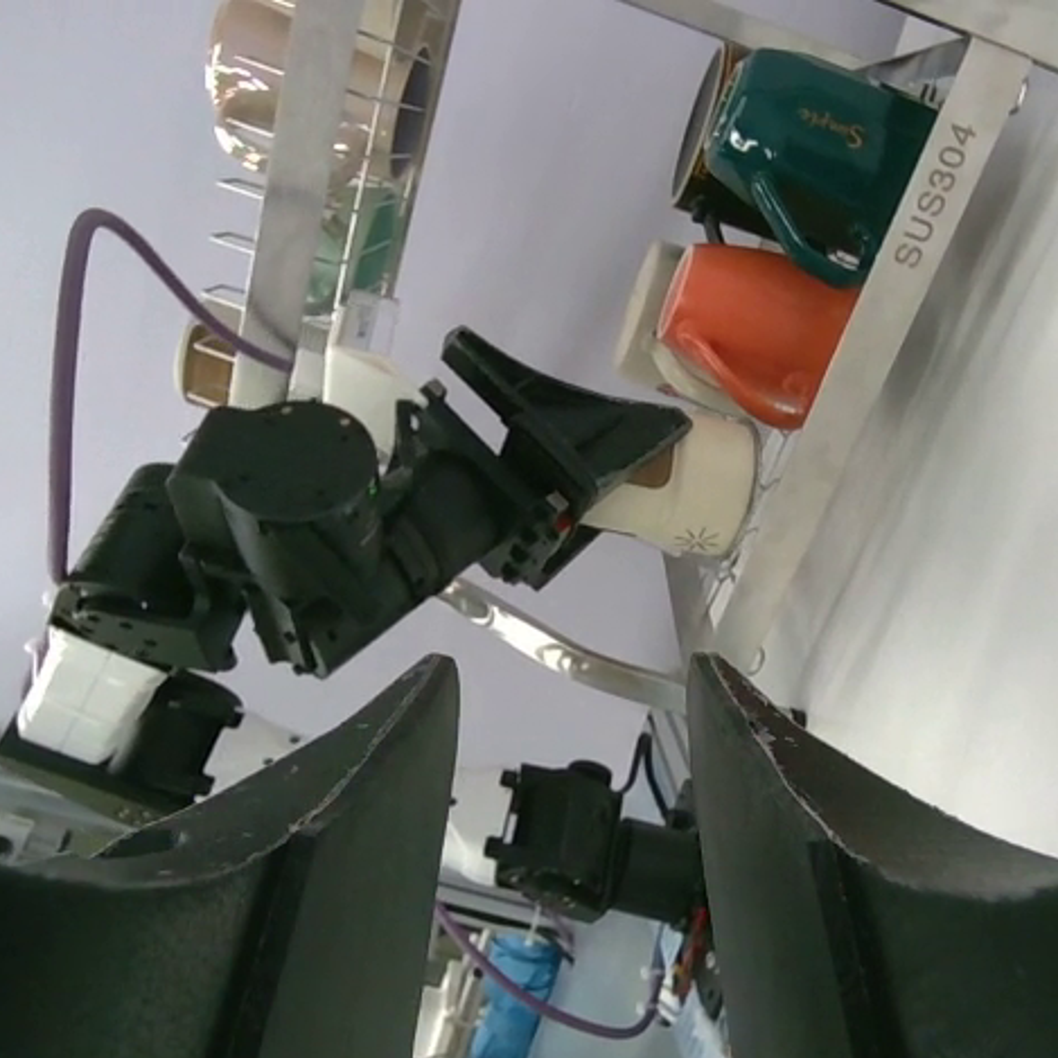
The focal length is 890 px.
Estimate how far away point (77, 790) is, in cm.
47.8
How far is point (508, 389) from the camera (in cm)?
38.7
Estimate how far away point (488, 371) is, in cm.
38.8
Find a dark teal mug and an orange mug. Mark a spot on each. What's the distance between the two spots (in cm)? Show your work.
Dark teal mug: at (815, 145), depth ≈ 43.9 cm
Orange mug: at (745, 316), depth ≈ 48.1 cm
Difference in the image plane ≈ 8.0 cm
Depth difference = 48.1 - 43.9 = 4.2 cm
Straight-line distance = √(difference in the image plane² + depth difference²) = √(8.0² + 4.2²) = 9.0 cm
